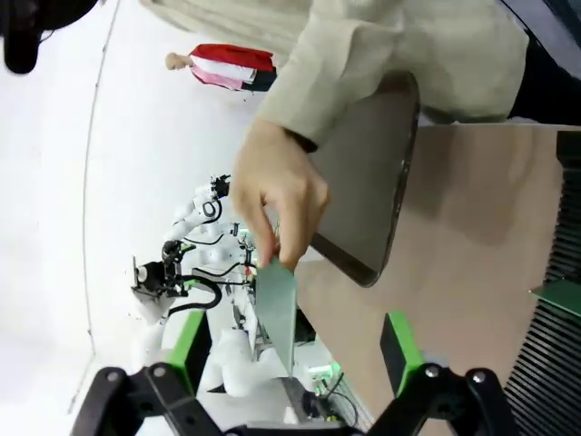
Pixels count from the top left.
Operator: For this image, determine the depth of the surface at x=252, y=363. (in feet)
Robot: 3.4ft
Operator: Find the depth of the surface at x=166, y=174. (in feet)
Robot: 10.3ft
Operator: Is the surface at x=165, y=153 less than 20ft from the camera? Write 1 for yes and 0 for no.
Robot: 1
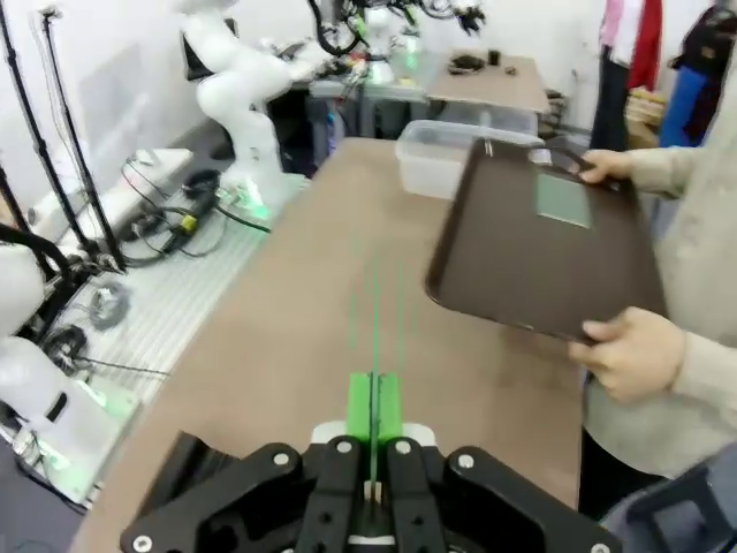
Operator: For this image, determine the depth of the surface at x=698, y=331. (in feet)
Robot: 1.2ft
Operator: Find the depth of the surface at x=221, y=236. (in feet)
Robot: 3.4ft
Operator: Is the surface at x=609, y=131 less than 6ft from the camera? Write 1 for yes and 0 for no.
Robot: 0
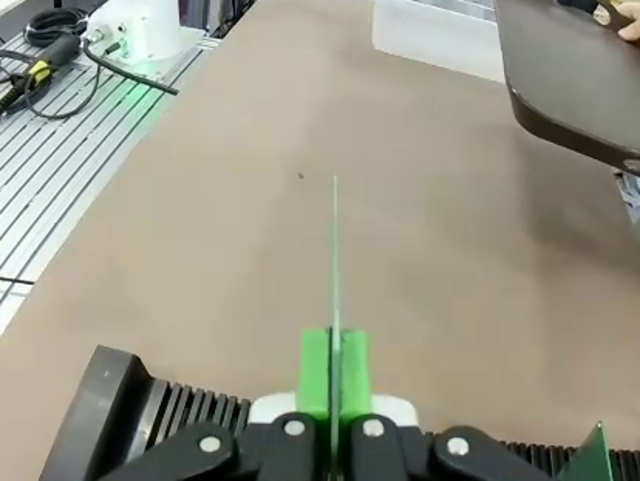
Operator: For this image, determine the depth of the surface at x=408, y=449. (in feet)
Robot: 0.3ft
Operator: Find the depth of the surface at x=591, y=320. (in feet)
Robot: 1.6ft
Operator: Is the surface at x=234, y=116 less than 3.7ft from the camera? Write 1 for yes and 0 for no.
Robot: 1
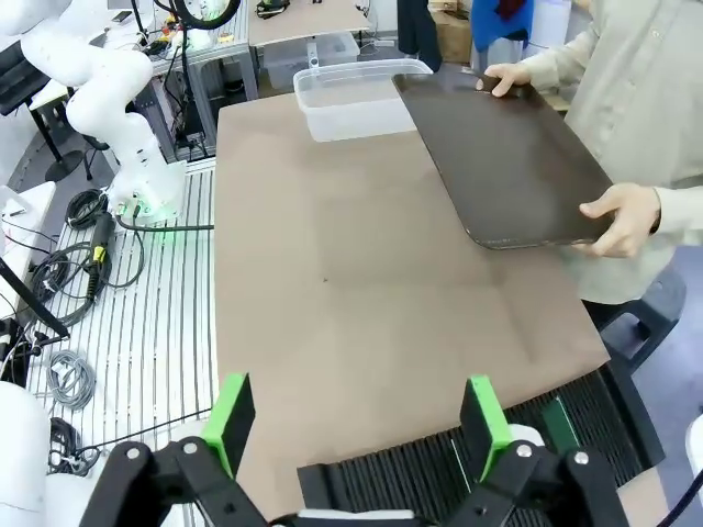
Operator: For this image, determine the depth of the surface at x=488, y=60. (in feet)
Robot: 6.7ft
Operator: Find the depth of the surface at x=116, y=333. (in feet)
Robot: 2.4ft
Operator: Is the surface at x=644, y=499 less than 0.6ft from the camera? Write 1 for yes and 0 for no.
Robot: 0
